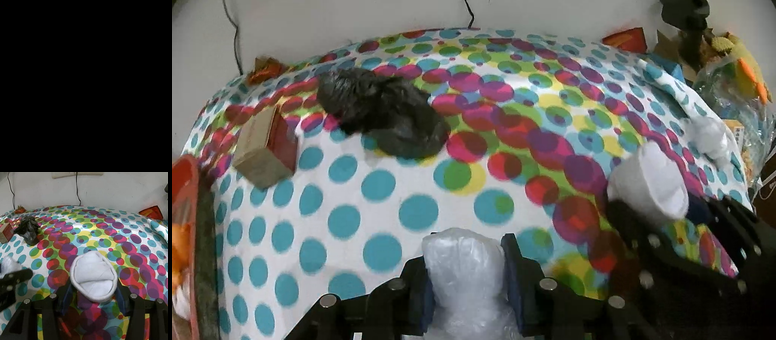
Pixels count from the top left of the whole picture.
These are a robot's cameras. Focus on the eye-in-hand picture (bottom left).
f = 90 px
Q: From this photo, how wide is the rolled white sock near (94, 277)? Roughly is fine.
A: 55 millimeters
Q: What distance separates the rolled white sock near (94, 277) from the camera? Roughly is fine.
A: 89 millimeters
